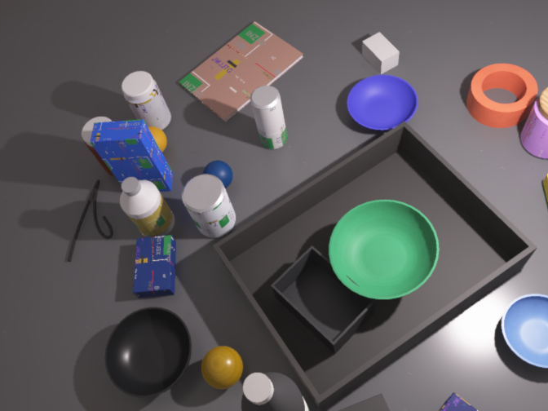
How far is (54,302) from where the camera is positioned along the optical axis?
979 millimetres

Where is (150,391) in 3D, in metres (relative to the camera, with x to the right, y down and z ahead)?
(-0.195, 0.294, 0.859)

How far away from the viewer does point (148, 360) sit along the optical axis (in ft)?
2.965

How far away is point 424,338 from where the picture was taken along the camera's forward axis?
2.856 ft

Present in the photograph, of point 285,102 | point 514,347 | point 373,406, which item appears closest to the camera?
point 373,406

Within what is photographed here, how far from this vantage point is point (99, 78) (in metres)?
1.225

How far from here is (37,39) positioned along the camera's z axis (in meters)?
1.314

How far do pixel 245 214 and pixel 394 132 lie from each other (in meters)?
0.302

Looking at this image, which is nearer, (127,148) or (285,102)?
(127,148)

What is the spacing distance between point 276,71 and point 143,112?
0.291m

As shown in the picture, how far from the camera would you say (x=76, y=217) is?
1.059 m

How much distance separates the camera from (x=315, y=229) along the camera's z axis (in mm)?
978

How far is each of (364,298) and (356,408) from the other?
16.8cm

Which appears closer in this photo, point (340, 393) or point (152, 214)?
point (340, 393)

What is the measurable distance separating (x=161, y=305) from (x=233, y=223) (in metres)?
0.193

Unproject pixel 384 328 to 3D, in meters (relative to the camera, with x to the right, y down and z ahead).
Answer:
(0.175, 0.195, 0.882)

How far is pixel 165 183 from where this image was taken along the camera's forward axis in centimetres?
103.3
